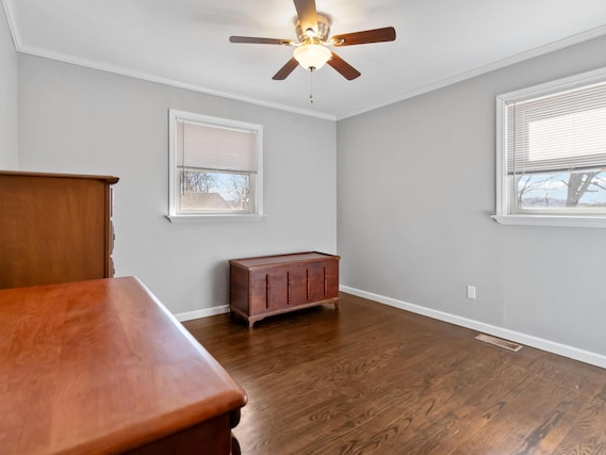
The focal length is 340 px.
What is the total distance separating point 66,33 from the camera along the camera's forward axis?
2.56 metres

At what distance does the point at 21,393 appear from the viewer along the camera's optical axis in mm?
589

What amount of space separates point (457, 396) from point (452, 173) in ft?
6.99

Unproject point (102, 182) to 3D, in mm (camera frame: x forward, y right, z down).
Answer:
(1775, -1039, -233)

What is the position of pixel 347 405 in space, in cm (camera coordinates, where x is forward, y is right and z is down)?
(204, 27, 108)

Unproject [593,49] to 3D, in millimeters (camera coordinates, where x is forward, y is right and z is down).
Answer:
(2479, 2168, -1326)

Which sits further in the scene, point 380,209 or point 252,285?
point 380,209

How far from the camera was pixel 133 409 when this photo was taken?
21.4 inches

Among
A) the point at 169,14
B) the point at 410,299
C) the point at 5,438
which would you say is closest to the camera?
the point at 5,438

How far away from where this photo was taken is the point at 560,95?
2668 mm

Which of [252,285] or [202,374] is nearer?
[202,374]

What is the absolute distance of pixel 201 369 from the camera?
26.8 inches

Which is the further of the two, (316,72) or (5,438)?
(316,72)

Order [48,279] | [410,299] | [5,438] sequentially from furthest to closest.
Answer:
1. [410,299]
2. [48,279]
3. [5,438]

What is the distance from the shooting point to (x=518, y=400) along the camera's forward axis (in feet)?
6.84

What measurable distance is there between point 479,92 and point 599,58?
0.86 m

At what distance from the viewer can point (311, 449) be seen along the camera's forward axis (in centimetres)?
168

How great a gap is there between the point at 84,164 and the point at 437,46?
3.16m

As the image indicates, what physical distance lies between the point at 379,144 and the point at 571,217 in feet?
7.02

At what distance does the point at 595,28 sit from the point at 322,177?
9.77 feet

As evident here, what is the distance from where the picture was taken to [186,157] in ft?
11.7

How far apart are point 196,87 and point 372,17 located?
6.54ft

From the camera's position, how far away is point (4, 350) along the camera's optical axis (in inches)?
30.5
